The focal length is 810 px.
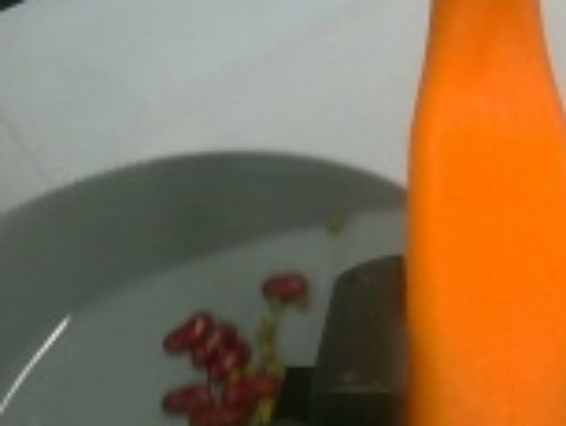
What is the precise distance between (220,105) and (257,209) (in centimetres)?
10.4

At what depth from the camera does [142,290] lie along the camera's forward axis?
28.6cm

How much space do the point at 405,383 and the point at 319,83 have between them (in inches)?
11.77

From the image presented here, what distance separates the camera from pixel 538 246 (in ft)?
0.295

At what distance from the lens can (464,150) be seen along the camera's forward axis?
10.2 cm

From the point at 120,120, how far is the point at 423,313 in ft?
1.012

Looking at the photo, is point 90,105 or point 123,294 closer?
point 123,294

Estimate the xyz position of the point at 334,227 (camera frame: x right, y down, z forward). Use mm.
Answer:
(19, 5, 280)

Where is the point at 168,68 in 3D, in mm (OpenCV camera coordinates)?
(-52, -68, 403)

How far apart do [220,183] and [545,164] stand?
0.607ft

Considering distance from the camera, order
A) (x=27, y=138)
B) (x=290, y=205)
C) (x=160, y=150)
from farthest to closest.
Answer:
(x=27, y=138) > (x=160, y=150) > (x=290, y=205)

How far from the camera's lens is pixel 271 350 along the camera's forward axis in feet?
0.862

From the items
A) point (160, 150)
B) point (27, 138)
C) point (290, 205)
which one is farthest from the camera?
point (27, 138)

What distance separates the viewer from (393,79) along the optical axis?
356mm

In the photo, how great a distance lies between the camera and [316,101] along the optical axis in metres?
0.359

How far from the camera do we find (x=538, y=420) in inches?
3.09

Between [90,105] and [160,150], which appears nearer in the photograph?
[160,150]

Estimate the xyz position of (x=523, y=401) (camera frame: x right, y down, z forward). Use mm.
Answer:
(25, 20, 80)

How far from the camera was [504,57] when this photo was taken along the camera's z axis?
0.371ft

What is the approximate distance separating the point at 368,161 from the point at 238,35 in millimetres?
122

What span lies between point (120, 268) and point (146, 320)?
0.064ft

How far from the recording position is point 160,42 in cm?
42.1

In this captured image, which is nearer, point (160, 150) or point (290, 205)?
point (290, 205)
